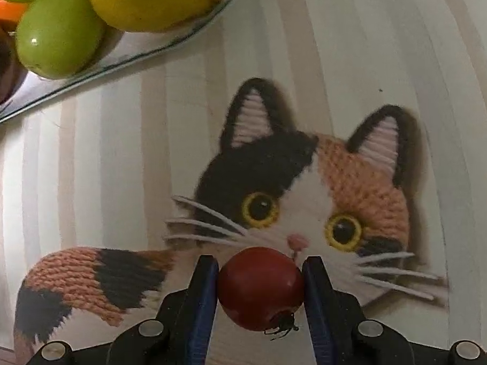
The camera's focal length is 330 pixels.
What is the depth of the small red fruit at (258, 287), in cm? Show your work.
Actual span ~ 2.6 cm
Edge pixels: (234, 256), (281, 315)
Span in the image = sqrt((281 - 234)**2 + (315 - 256)**2) = 75 px
Distance from the camera = focal length * actual span / span in the image = 330 * 2.6 / 75 = 11.4 cm
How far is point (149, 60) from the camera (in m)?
0.18
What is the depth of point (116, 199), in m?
0.17
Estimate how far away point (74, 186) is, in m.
0.17
